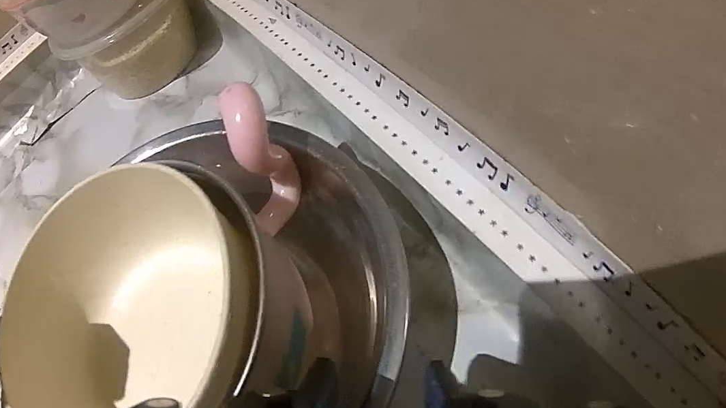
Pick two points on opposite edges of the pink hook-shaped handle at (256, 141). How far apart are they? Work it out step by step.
Physical size: about 5.2 cm
Edges: (235, 82), (286, 222)
Apparent size = sqrt((286 - 235)^2 + (222 - 82)^2) = 149 px
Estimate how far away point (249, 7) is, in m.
0.262
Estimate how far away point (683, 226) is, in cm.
11.1
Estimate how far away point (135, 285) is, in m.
0.182
